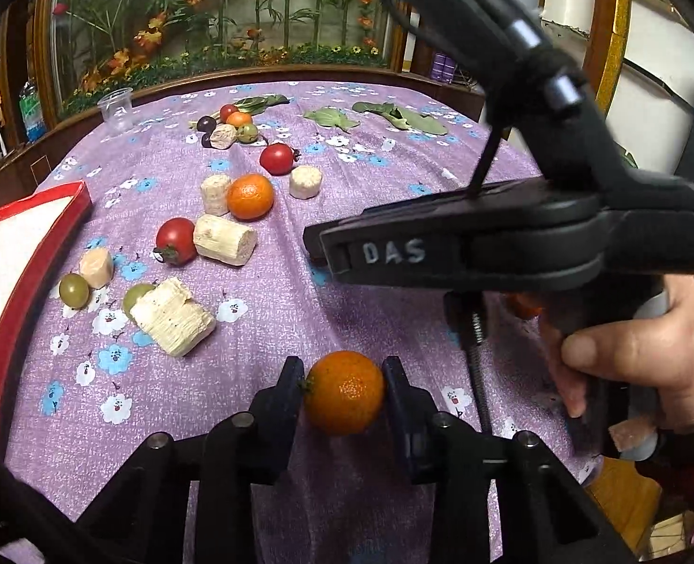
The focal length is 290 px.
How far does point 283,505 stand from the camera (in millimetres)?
89

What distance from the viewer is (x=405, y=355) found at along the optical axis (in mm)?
146

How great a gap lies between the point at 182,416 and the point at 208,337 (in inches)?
1.79

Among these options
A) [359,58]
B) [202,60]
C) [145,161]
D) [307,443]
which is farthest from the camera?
[359,58]

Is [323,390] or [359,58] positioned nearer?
[323,390]

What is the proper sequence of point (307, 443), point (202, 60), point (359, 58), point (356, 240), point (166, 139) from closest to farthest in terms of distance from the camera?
point (356, 240)
point (307, 443)
point (166, 139)
point (202, 60)
point (359, 58)

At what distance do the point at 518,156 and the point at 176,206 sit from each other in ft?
1.74

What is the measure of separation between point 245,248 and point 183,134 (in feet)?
1.04

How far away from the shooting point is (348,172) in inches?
10.76

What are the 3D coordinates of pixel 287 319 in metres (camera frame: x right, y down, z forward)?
(-0.032, 0.020, 0.153)

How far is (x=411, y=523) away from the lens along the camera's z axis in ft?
0.29

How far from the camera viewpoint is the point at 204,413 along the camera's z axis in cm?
11.2

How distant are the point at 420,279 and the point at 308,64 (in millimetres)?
1509

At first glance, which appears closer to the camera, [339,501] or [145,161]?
[339,501]

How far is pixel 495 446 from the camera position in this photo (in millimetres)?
67

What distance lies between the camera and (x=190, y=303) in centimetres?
12.1

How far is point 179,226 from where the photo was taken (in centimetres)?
16.2

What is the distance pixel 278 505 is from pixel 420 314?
0.12 metres

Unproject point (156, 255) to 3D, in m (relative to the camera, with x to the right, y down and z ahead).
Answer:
(-0.136, -0.019, 0.176)

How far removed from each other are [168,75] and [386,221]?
146.6 cm

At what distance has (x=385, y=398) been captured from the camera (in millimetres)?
110

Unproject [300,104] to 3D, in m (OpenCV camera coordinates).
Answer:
(-0.085, -0.328, 0.462)

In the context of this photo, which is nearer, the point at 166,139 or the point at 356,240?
the point at 356,240
